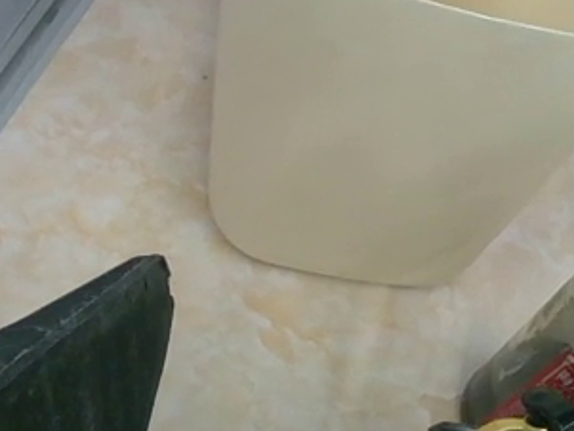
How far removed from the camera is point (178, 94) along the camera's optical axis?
58.4 centimetres

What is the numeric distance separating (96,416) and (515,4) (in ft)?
1.51

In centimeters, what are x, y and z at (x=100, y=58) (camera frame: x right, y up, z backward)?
(-12.8, 11.0, -58.9)

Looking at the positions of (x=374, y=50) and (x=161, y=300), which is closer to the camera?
(x=161, y=300)

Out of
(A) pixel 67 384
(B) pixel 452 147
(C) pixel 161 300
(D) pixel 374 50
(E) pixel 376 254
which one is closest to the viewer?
(A) pixel 67 384

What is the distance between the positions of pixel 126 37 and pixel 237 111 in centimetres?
23.2

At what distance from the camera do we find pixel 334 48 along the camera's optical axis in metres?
0.33

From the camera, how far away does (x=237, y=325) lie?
50.6cm

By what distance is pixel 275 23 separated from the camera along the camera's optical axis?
32.8 cm

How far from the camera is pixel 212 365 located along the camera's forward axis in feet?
1.62

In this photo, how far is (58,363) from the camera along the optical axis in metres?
0.11

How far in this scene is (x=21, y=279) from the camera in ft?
1.65

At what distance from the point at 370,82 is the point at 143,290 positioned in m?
0.22

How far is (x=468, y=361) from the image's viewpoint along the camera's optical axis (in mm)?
516

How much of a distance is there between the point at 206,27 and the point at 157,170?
0.429 ft

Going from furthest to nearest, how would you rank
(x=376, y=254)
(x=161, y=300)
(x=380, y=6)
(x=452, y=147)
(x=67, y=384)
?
(x=376, y=254)
(x=452, y=147)
(x=380, y=6)
(x=161, y=300)
(x=67, y=384)

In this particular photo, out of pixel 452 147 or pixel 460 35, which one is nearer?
pixel 460 35

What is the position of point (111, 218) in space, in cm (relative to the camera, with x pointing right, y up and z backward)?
(-10.6, -0.1, -53.0)

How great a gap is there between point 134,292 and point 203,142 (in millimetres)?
437

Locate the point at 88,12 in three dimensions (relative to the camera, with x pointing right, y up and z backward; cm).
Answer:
(-14.1, 14.7, -61.0)

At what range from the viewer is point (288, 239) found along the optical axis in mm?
488

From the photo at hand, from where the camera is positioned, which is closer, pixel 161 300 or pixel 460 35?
pixel 161 300

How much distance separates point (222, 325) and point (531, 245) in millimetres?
222
